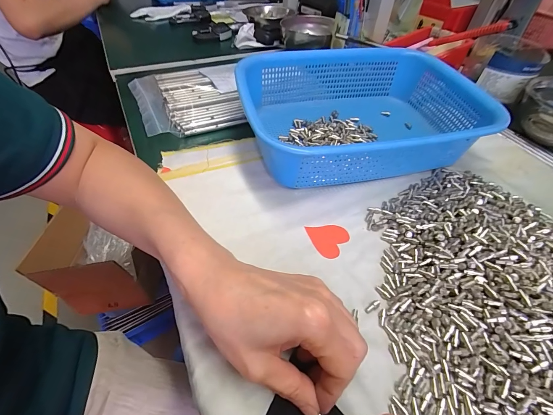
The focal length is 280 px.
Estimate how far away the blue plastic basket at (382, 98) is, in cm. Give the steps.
Endpoints: (249, 124), (501, 103)
True size: about 31.8 cm
Apparent size = sqrt((501 - 249)^2 + (124 - 103)^2) = 253 px
Distance = focal length * true size / apparent size = 280 * 31.8 / 253 = 35.2 cm
